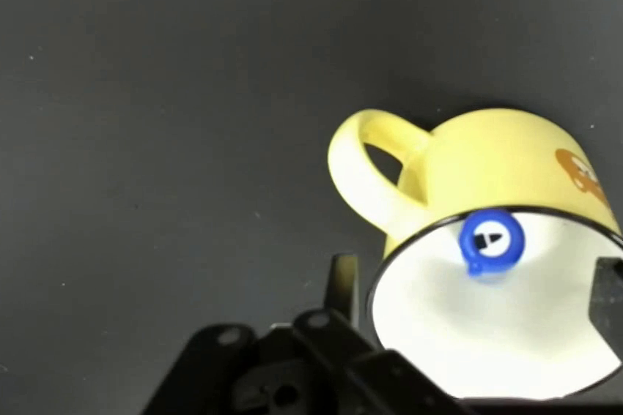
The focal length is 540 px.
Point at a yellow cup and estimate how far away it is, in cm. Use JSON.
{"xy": [498, 159], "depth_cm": 18.6}
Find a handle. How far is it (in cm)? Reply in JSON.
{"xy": [388, 207], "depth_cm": 17.9}
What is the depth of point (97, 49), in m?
0.23
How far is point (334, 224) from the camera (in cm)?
27.7
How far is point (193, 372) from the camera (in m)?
0.10
